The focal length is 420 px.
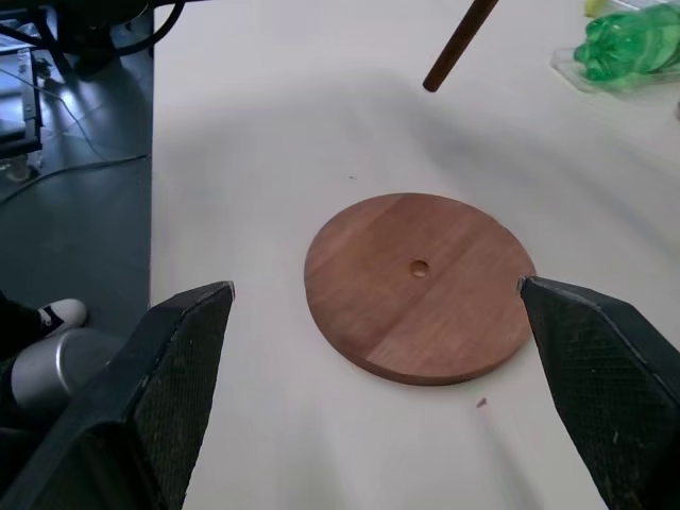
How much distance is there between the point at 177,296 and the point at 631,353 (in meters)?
0.080

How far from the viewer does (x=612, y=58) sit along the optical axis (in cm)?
38.1

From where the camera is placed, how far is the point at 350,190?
12.36 inches

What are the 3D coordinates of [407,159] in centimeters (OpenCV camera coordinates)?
(5.7, -7.8, 33.7)

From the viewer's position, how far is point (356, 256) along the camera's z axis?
25.7 centimetres

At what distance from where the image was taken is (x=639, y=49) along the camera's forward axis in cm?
36.7

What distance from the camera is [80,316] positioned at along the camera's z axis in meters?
1.071

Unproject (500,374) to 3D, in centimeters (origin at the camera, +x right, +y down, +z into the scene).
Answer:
(8.5, 6.1, 21.7)

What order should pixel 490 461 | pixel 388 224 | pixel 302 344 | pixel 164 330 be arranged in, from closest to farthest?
1. pixel 164 330
2. pixel 490 461
3. pixel 302 344
4. pixel 388 224

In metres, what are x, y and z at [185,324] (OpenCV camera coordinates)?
(-0.027, 0.012, 0.074)

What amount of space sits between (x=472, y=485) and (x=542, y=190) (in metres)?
0.216

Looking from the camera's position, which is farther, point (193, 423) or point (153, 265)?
point (153, 265)

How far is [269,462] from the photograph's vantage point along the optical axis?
0.192 m

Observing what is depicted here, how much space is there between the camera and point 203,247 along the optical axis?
282 millimetres

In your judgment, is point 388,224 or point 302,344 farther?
point 388,224

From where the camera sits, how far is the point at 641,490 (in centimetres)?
6.3

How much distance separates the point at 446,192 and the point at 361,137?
0.095 m

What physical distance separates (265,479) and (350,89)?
351 millimetres

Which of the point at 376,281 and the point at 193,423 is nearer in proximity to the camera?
the point at 193,423

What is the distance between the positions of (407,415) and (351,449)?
32 mm

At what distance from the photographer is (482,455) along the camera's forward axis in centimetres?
19.1

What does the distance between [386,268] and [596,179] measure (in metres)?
0.193

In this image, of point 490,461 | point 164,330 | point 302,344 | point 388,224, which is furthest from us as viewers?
point 388,224
